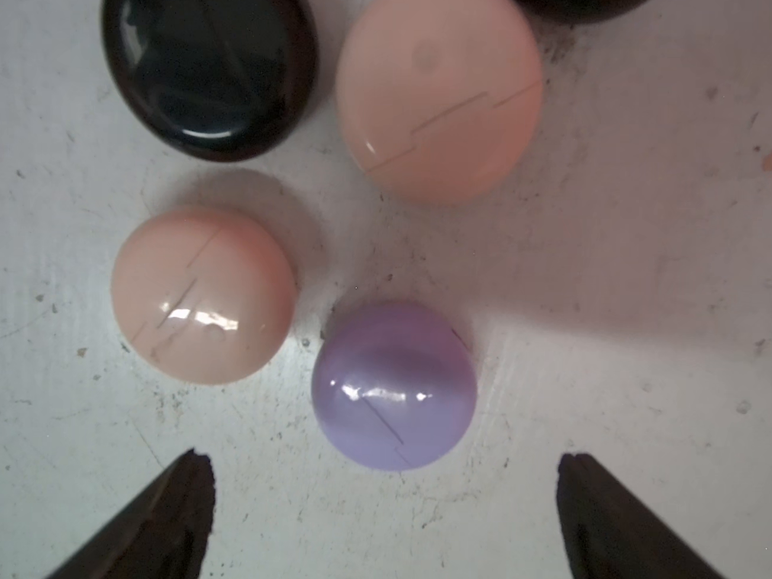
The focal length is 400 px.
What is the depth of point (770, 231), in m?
0.117
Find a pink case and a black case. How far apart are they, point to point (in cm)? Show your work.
Pink case: at (207, 296), depth ≈ 10.5 cm
Black case: at (209, 37), depth ≈ 9.0 cm
Gap across the image ≈ 5.7 cm
Depth gap = 10.5 − 9.0 = 1.5 cm
Distance = √(gap across the image² + depth gap²) = √(5.7² + 1.5²) = 5.9 cm
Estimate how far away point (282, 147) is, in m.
0.112
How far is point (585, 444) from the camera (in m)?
0.139
